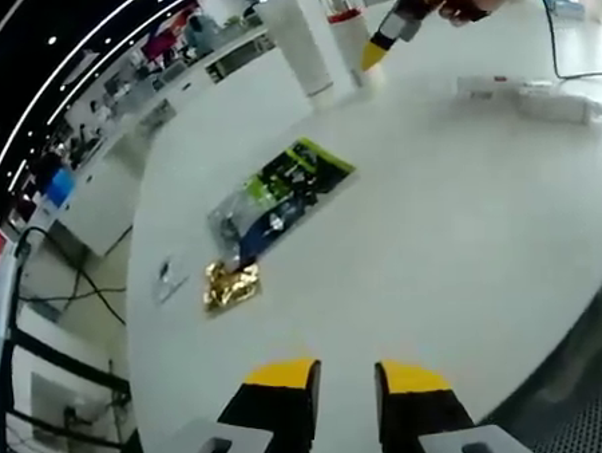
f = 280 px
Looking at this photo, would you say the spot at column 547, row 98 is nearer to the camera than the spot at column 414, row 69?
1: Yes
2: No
1
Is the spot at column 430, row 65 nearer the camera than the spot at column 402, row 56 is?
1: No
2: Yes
2
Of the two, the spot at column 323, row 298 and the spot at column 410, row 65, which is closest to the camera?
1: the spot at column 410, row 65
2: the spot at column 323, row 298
2
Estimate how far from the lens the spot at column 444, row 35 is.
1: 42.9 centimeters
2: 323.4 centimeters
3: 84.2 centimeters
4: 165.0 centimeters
1
